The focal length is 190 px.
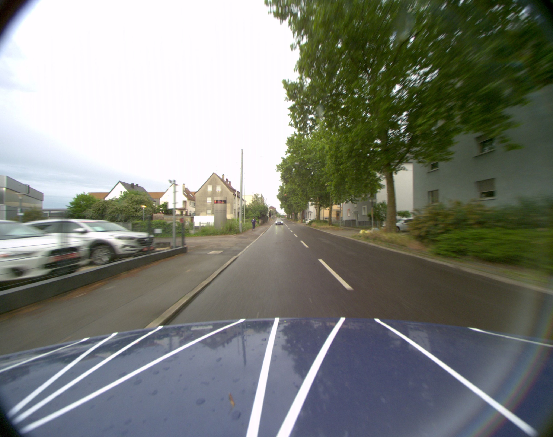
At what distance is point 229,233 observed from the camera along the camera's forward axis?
751 inches

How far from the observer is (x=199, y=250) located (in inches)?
407

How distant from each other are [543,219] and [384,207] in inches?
783

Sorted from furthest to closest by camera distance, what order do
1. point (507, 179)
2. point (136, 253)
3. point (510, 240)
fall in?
point (507, 179) → point (136, 253) → point (510, 240)

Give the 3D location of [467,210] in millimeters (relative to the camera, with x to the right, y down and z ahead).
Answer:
(6874, -363, 7022)

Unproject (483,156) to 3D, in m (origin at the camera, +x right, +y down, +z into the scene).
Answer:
(11.70, -3.64, 11.03)

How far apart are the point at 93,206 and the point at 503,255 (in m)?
63.3

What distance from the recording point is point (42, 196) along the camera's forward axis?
4652 cm

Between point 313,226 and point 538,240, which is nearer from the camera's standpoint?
point 538,240

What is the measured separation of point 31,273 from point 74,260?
79 centimetres

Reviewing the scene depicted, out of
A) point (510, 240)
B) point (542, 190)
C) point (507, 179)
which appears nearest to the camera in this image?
point (510, 240)

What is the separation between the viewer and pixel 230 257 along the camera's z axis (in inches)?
336

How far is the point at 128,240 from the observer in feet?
21.2

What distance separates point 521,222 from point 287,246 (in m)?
8.71

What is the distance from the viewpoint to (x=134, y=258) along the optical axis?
6573 millimetres

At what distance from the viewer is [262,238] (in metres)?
17.1

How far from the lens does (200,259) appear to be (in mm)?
7988

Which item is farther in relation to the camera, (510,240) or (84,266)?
(510,240)

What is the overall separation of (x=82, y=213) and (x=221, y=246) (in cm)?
5577

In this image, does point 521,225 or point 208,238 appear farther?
point 208,238

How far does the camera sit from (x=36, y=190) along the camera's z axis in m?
42.4

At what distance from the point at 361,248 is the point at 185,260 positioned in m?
8.31

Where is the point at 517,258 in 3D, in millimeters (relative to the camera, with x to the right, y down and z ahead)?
(5408, 845, 4379)
